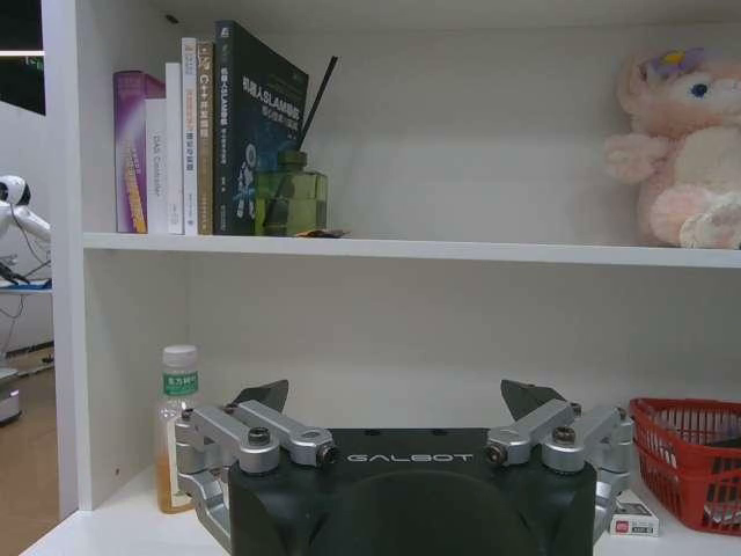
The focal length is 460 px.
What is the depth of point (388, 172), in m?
0.719
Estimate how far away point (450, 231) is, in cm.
71.6
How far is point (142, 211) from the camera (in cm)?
58.2
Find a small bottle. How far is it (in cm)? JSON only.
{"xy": [178, 358], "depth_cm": 55.9}
